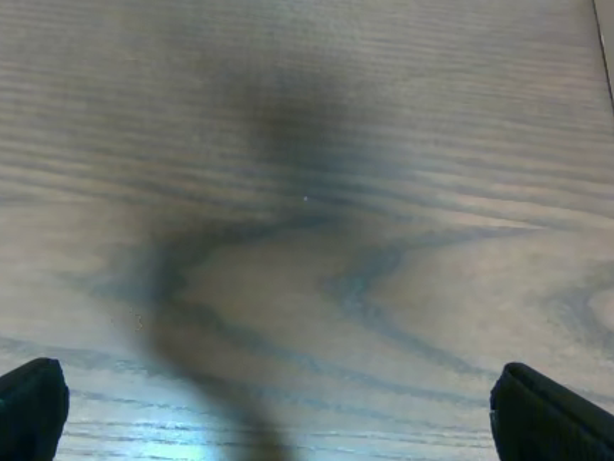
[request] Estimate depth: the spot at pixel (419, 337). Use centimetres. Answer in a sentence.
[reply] Relative to the camera, the spot at pixel (419, 337) sits at a depth of 21.9 centimeters.
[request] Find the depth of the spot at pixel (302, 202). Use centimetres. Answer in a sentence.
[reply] The estimated depth of the spot at pixel (302, 202) from the camera is 22.5 centimeters.
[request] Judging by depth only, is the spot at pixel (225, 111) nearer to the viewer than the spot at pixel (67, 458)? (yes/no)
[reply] No
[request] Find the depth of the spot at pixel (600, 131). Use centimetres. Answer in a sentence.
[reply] Looking through the camera, the spot at pixel (600, 131) is about 25.0 centimeters away.
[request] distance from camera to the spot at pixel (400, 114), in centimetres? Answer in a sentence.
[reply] The z-distance from the camera to the spot at pixel (400, 114) is 24.0 centimeters.
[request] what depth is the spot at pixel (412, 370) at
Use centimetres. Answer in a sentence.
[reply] From the viewpoint of this photo, the spot at pixel (412, 370) is 21.6 centimeters away.
